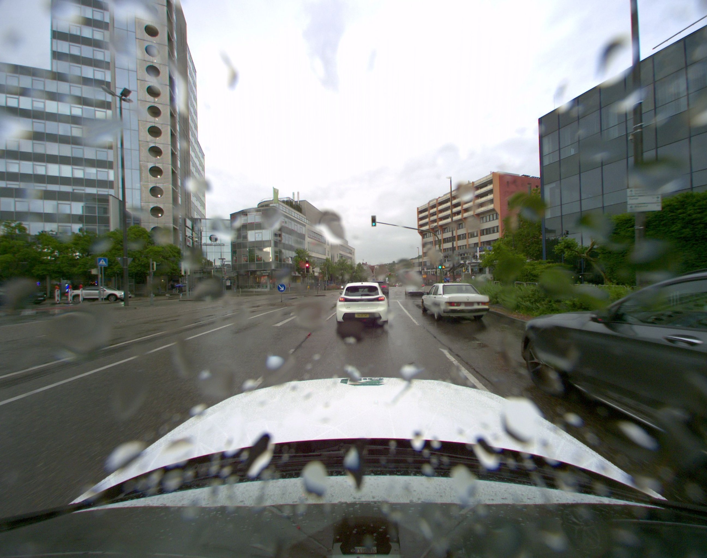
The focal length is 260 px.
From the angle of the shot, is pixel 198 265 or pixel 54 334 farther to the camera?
pixel 198 265

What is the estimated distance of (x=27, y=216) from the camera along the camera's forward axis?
40.6 metres

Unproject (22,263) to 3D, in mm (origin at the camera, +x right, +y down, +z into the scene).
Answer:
(-51150, -2118, 40272)

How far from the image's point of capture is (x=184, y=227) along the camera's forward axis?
53589 millimetres

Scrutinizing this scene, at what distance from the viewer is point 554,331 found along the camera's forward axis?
11.1 ft

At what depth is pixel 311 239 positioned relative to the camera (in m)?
73.4

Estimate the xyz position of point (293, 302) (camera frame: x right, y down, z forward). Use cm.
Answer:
(-419, 157, 1711)

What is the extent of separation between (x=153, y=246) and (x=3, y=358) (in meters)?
41.9

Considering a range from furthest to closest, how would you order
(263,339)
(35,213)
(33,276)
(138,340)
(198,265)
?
(198,265), (35,213), (33,276), (263,339), (138,340)

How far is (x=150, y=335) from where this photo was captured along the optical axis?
7430 millimetres

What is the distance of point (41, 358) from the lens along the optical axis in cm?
531

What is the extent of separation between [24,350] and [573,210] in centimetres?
1460

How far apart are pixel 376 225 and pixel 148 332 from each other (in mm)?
18359

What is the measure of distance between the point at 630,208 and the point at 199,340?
39.2ft

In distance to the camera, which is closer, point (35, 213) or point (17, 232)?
point (17, 232)

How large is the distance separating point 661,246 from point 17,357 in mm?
18214

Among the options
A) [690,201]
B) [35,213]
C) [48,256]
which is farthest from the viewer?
[35,213]

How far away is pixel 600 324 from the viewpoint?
2712mm

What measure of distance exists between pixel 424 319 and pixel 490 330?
2.22m

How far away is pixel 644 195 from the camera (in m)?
7.13

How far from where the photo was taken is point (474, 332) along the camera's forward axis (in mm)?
7918

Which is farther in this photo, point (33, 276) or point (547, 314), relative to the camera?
point (33, 276)

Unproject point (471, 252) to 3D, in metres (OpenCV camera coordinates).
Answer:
(32.75, -7.04, 76.50)
